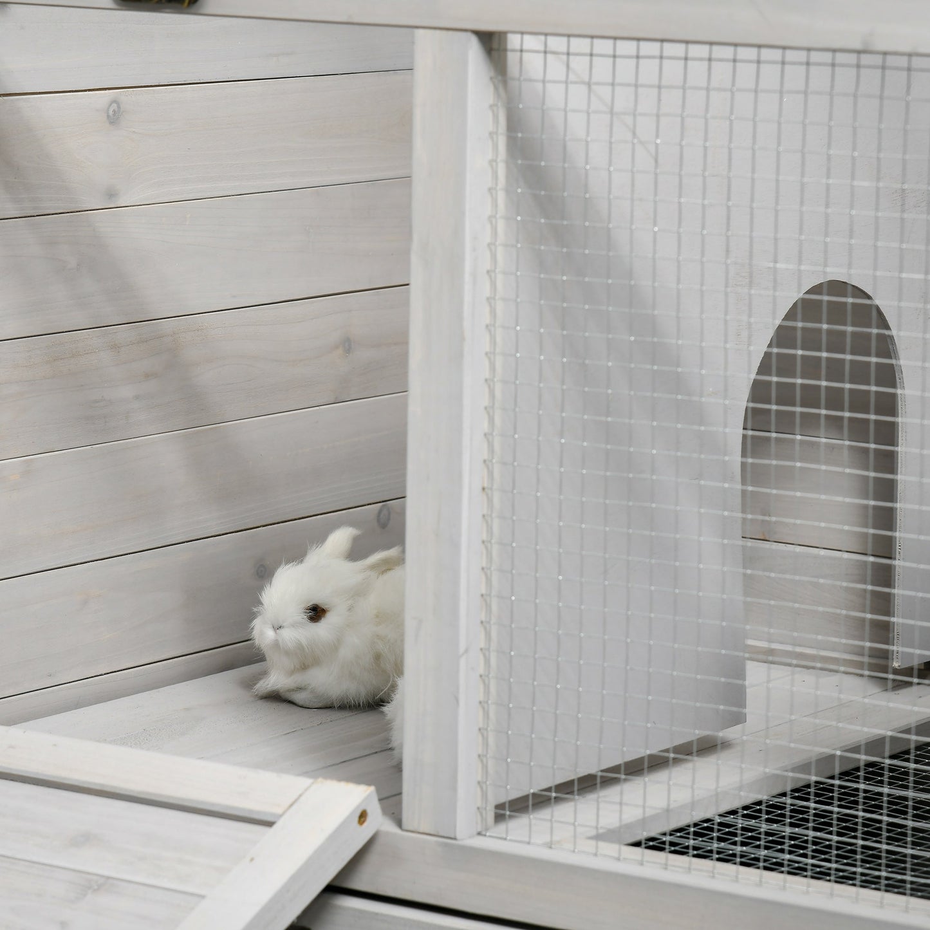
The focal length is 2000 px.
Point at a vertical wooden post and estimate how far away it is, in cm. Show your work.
Position in the image: (448, 432)
Edges: (437, 833), (454, 35)
Span in the image = √((454 − 437)² + (833 − 35)²) = 798 px
True span ≈ 39.0 cm
Distance = focal length × true span ÷ span in the image = 2000 × 39.0 ÷ 798 = 97.7 cm
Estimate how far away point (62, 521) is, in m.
1.220
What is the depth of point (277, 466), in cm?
130.8
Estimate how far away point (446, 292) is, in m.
0.966
